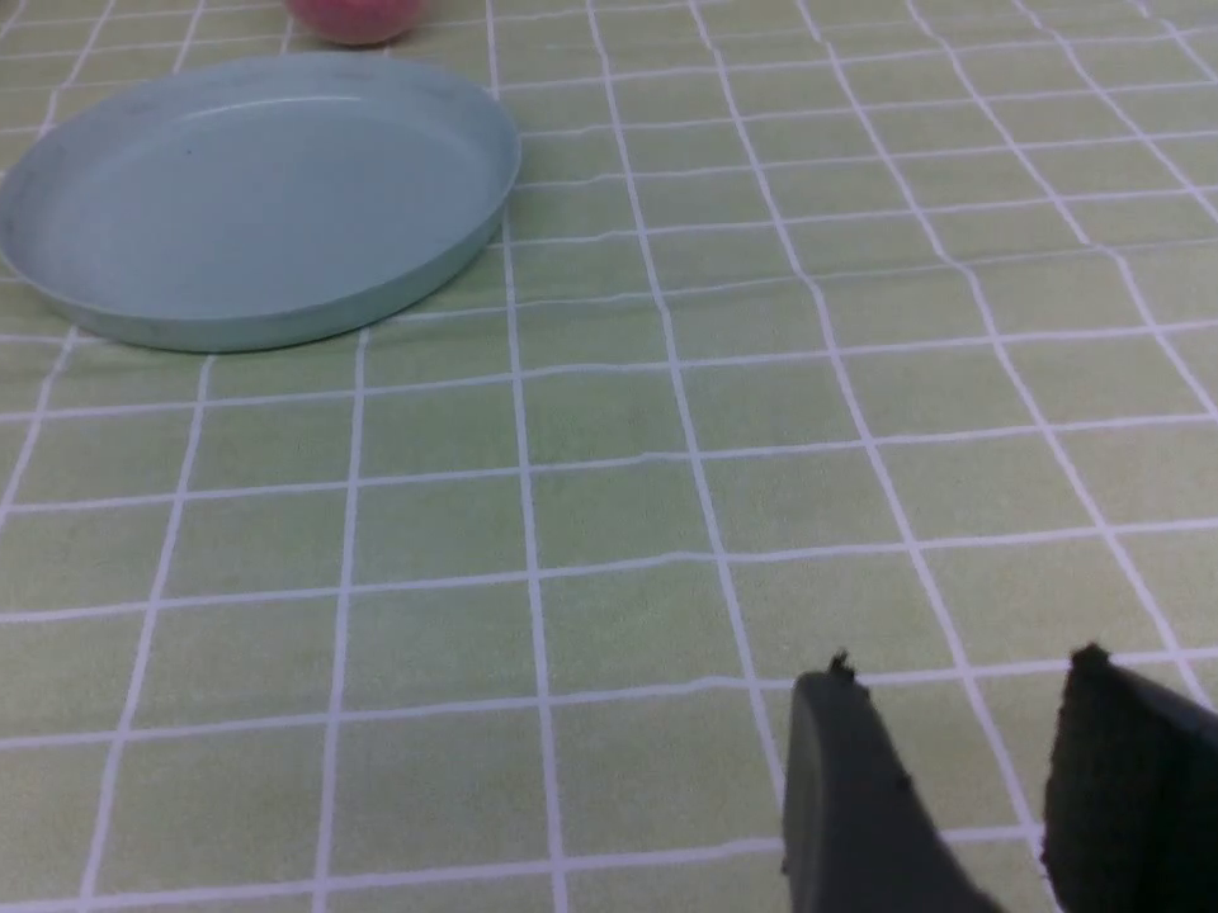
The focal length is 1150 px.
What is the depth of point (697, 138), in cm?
45.1
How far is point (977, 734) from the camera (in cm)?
24.9
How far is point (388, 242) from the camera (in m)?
0.406
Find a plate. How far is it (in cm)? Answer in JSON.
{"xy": [251, 204], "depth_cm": 43.3}
